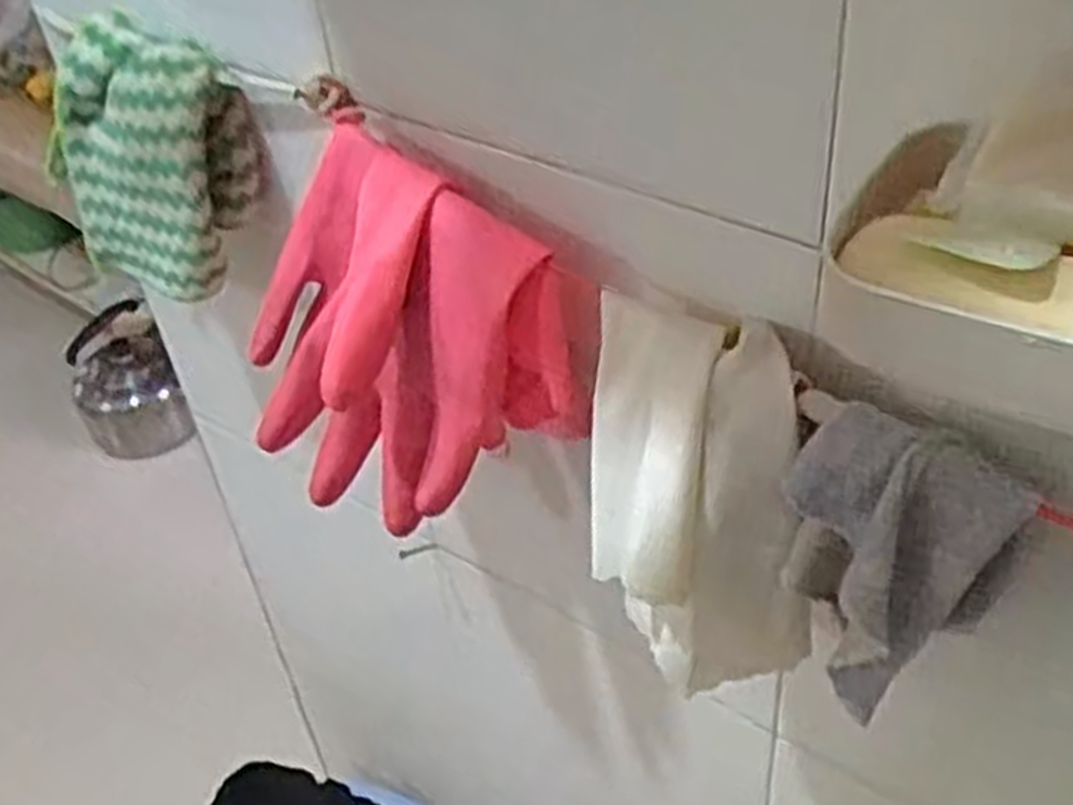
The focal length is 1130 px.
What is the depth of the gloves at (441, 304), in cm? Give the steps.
Edges: (392, 149), (392, 535)
Physical size ~ 18.1 cm
Size in the image = 535 - 149 = 386 px
Depth = focal length * physical size / size in the image = 1130 * 18.1 / 386 = 53.0 cm
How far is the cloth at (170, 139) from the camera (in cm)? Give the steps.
Edges: (157, 30), (157, 291)
Physical size ~ 14.4 cm
Size in the image = 291 - 30 = 261 px
Depth = focal length * physical size / size in the image = 1130 * 14.4 / 261 = 62.3 cm
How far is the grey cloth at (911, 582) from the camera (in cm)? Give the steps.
Edges: (1009, 472), (847, 711)
Physical size ~ 10.8 cm
Size in the image = sqrt((1009 - 847)**2 + (711 - 472)**2) = 289 px
Depth = focal length * physical size / size in the image = 1130 * 10.8 / 289 = 42.2 cm
